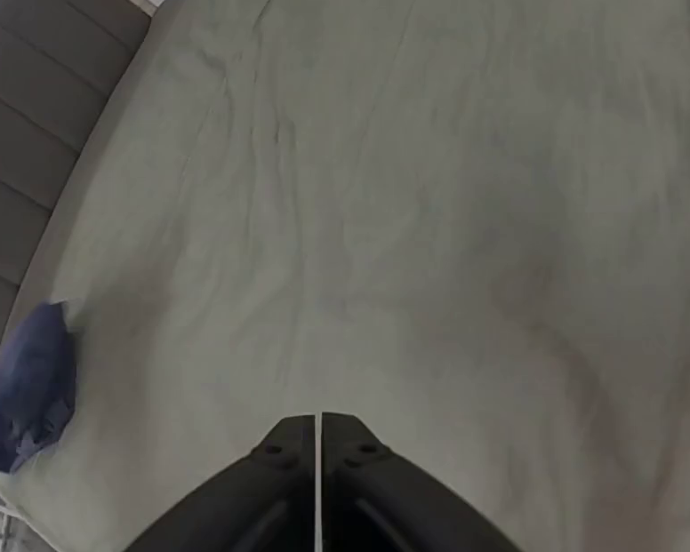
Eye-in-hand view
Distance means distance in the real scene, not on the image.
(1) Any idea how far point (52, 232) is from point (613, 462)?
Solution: Roughly 0.927 m
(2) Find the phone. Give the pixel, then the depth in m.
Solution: I don't see a phone.
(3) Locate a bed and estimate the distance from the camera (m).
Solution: (664, 175), 0.204 m
